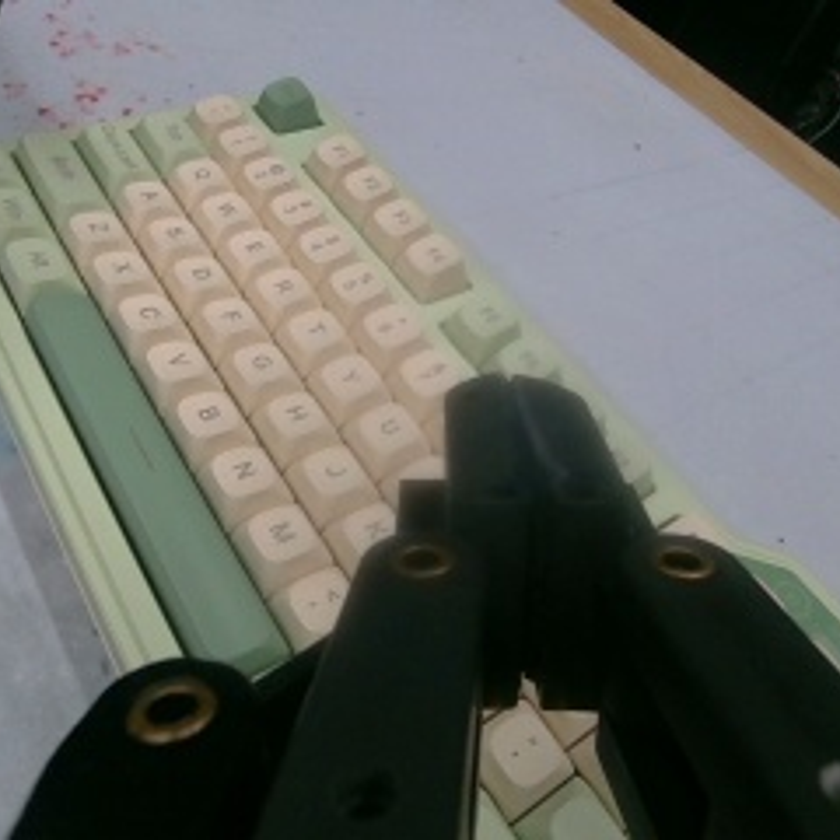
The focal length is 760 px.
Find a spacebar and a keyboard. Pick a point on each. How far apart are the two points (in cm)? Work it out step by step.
Spacebar: at (222, 624), depth ≈ 15.6 cm
Keyboard: at (232, 309), depth ≈ 21.0 cm
Gap across the image ≈ 7.4 cm
Depth gap = 21.0 - 15.6 = 5.4 cm
Straight-line distance = √(gap across the image² + depth gap²) = √(7.4² + 5.4²) = 9.2 cm
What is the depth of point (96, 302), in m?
0.21
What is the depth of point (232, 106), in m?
0.26
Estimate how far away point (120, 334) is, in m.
0.20
